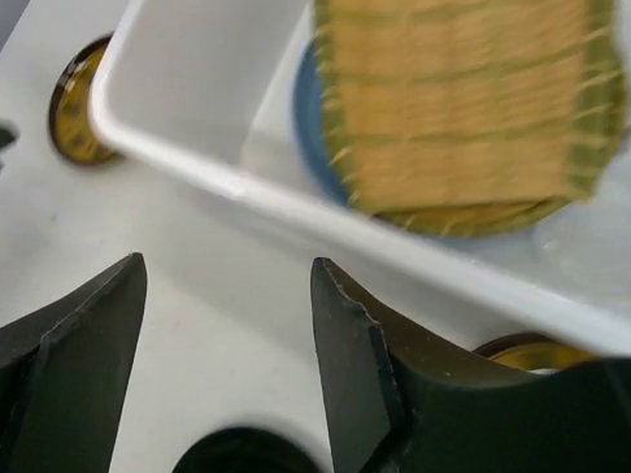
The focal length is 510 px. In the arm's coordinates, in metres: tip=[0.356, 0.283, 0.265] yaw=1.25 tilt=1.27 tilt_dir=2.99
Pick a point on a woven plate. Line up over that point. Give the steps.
Woven plate: at (468, 63)
Going straight down, the gripper lands at: (396, 341)
Offset right in the image ≈ 0.072 m
Offset up in the image ≈ 0.160 m
Image right, in the arm's axes = (cos(yaw), sin(yaw)) = (cos(1.25), sin(1.25)) = (0.315, 0.949)
Image up, in the arm's axes = (-sin(yaw), cos(yaw)) = (-0.949, 0.315)
Move = offset right × image right + offset up × image up = 0.072 × (0.315, 0.949) + 0.160 × (-0.949, 0.315) = (-0.129, 0.119) m
Goal = tip + move = (0.356, 0.283) + (-0.129, 0.119) = (0.227, 0.402) m
Length of the move = √((-0.129)² + 0.119²) = 0.176 m
Lined up already (within 0.02 m)? 0.176 ≥ 0.02, so no
